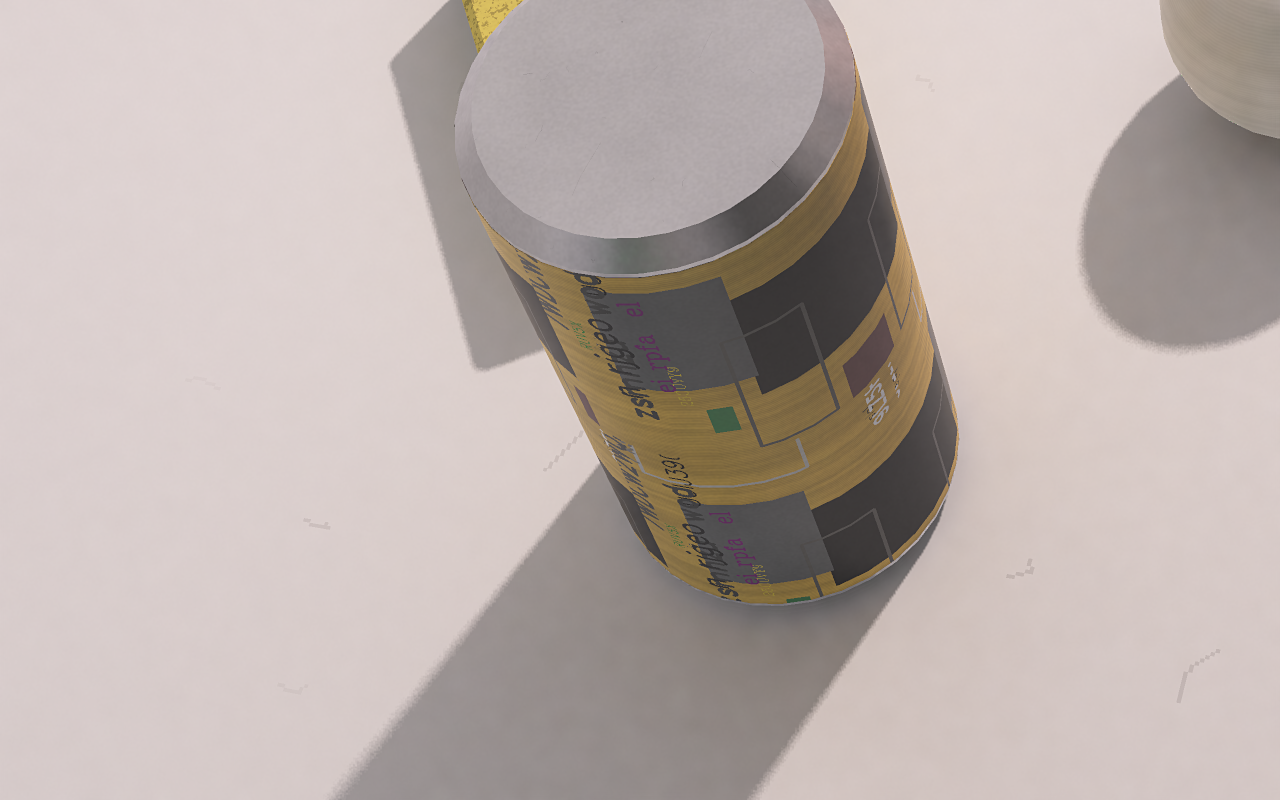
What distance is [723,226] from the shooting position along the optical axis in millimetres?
481

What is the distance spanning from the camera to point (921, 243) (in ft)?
2.024

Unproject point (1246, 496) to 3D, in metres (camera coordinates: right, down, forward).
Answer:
(0.111, 0.018, 0.572)

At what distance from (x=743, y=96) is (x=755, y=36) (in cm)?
1.2

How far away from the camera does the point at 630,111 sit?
0.495 metres

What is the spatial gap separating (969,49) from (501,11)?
96 millimetres

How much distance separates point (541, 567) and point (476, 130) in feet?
0.409

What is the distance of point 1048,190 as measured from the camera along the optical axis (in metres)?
0.616

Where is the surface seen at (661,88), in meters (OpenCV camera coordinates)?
(0.003, -0.050, 0.496)

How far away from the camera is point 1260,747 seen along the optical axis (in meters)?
0.546

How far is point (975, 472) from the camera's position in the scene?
0.587m

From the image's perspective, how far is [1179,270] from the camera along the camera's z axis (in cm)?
60.0

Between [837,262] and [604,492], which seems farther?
[604,492]

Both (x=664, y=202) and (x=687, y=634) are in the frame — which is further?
(x=687, y=634)

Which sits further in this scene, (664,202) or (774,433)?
(774,433)

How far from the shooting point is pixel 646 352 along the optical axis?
50.4 cm

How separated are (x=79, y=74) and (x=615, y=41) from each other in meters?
0.225
